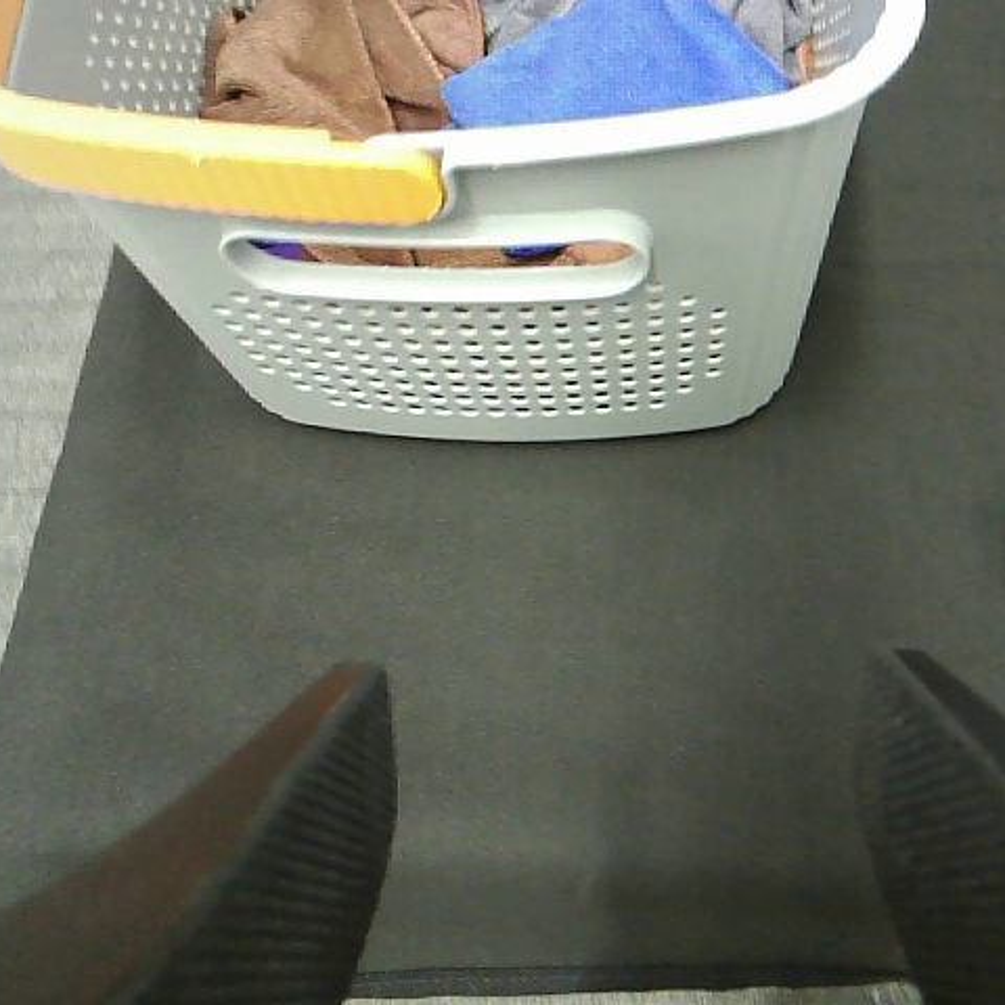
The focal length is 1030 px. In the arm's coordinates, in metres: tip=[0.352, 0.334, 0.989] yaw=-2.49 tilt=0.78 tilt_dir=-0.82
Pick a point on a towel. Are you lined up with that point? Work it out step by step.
Towel: at (612, 57)
Where the gripper would land if lowered vertically: (670, 850)
Gap right in the image ≈ -0.018 m
Gap up in the image ≈ 0.295 m
Image right, in the arm's axes = (cos(yaw), sin(yaw)) = (cos(-2.49), sin(-2.49)) = (-0.795, -0.606)
Image up, in the arm's axes = (-sin(yaw), cos(yaw)) = (0.606, -0.795)
Move = gap right × image right + gap up × image up = -0.018 × (-0.795, -0.606) + 0.295 × (0.606, -0.795) = (0.193, -0.224) m
Goal = tip + move = (0.352, 0.334) + (0.193, -0.224) = (0.545, 0.110) m
Distance to move = √(0.193² + (-0.224)²) = 0.296 m
Lined up (within 0.02 m)? 0.296 ≥ 0.02, so no
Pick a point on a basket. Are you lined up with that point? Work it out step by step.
Basket: at (668, 340)
Where the gripper would land if lowered vertically: (670, 850)
Gap right in the image ≈ 0.004 m
Gap up in the image ≈ 0.153 m
Image right, in the arm's axes = (cos(yaw), sin(yaw)) = (cos(-2.49), sin(-2.49)) = (-0.795, -0.606)
Image up, in the arm's axes = (-sin(yaw), cos(yaw)) = (0.606, -0.795)
Move = gap right × image right + gap up × image up = 0.004 × (-0.795, -0.606) + 0.153 × (0.606, -0.795) = (0.090, -0.124) m
Goal = tip + move = (0.352, 0.334) + (0.090, -0.124) = (0.442, 0.210) m
Distance to move = √(0.090² + (-0.124)²) = 0.153 m
Lined up (within 0.02 m)? 0.153 ≥ 0.02, so no
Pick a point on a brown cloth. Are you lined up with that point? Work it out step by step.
Brown cloth: at (348, 68)
Where the gripper would land if lowered vertically: (670, 850)
Gap right in the image ≈ -0.126 m
Gap up in the image ≈ 0.298 m
Image right, in the arm's axes = (cos(yaw), sin(yaw)) = (cos(-2.49), sin(-2.49)) = (-0.795, -0.606)
Image up, in the arm's axes = (-sin(yaw), cos(yaw)) = (0.606, -0.795)
Move = gap right × image right + gap up × image up = -0.126 × (-0.795, -0.606) + 0.298 × (0.606, -0.795) = (0.281, -0.161) m
Goal = tip + move = (0.352, 0.334) + (0.281, -0.161) = (0.633, 0.173) m
Distance to move = √(0.281² + (-0.161)²) = 0.324 m
Lined up (within 0.02 m)? 0.324 ≥ 0.02, so no
